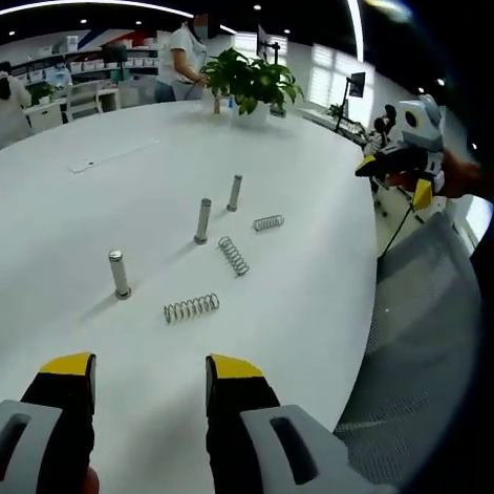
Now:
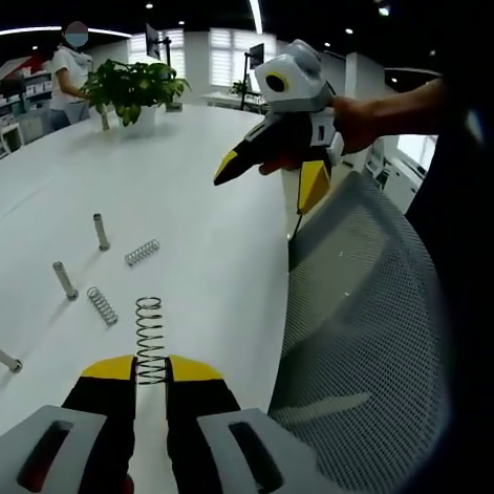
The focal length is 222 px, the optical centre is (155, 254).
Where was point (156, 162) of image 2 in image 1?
[270, 154]
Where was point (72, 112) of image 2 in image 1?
[179, 91]
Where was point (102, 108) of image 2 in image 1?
[217, 92]
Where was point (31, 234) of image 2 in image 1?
[149, 178]
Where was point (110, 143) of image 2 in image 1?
[219, 126]
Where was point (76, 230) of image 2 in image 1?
[199, 187]
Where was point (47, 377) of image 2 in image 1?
[158, 312]
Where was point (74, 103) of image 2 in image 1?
[183, 83]
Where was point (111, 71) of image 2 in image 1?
[233, 61]
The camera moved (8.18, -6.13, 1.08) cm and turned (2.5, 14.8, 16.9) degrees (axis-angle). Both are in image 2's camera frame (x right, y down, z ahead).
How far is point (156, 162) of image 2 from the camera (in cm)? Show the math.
In image 1: (270, 154)
Lens distortion: too large to triangulate
Depth by eye ~ 55.6 cm
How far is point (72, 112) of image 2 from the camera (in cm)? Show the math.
In image 1: (179, 91)
Lens distortion: too large to triangulate
Depth by eye ~ 121.3 cm
